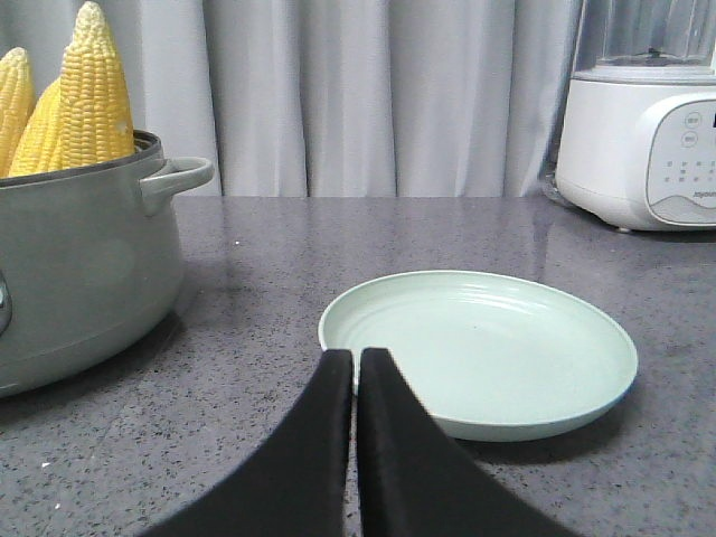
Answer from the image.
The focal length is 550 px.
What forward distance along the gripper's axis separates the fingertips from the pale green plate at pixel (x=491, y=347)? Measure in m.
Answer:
Looking down the gripper's axis, the fingertips are behind the pale green plate at pixel (x=491, y=347) by 0.231 m.
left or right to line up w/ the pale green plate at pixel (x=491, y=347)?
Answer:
To line up with the pale green plate at pixel (x=491, y=347), the gripper must shift right.
